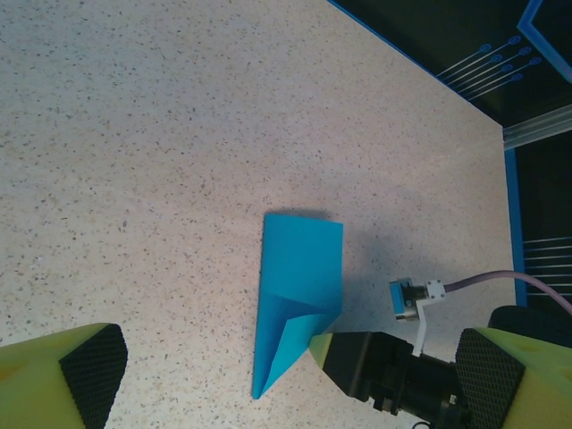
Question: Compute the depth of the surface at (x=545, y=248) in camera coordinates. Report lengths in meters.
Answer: 0.717 meters.

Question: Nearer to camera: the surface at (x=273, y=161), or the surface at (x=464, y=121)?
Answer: The surface at (x=273, y=161), by the look of it.

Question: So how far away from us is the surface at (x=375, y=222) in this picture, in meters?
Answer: 0.494 meters, roughly.

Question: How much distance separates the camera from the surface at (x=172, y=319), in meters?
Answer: About 0.321 meters from the camera.

